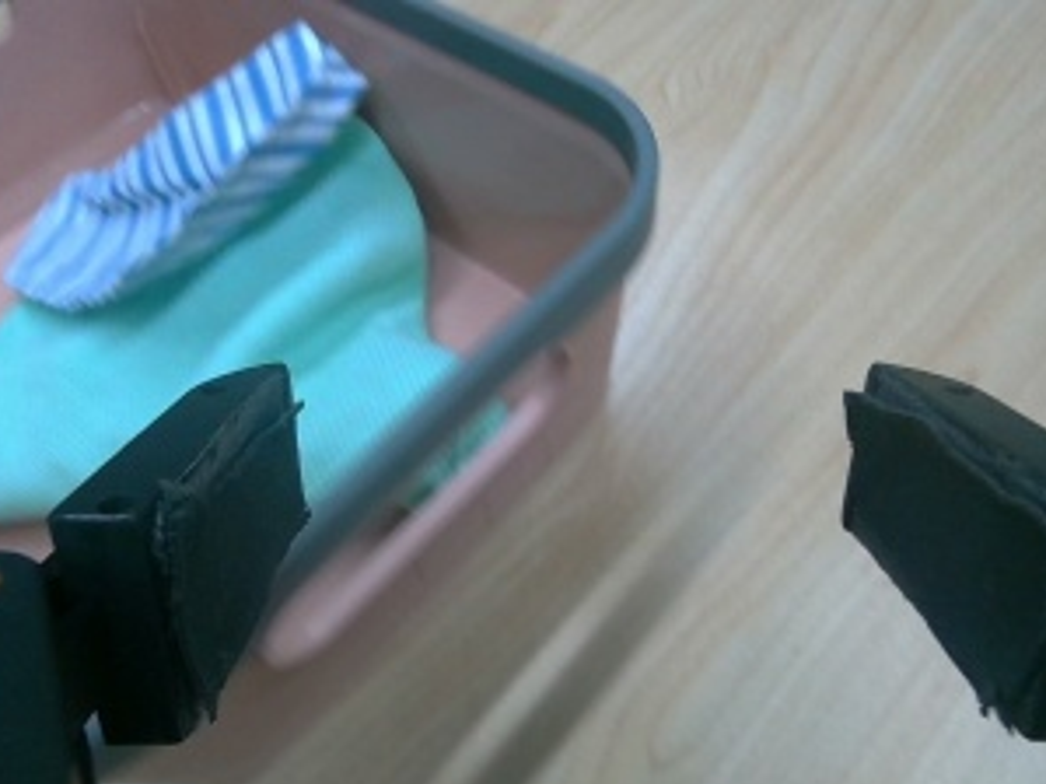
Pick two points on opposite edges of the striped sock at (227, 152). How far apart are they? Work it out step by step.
Real size: about 12.8 cm
Edge pixels: (21, 295), (352, 66)
Apparent size = sqrt((352 - 21)^2 + (295 - 66)^2) = 402 px
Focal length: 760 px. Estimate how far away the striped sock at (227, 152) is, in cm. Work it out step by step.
Depth = focal length * real size / apparent size = 760 * 12.8 / 402 = 24.2 cm
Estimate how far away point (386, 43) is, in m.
0.223
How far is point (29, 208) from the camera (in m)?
0.301
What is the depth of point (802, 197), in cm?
27.7
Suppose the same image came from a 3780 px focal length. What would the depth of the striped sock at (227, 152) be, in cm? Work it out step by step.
Depth = focal length * real size / apparent size = 3780 * 12.8 / 402 = 120.4 cm
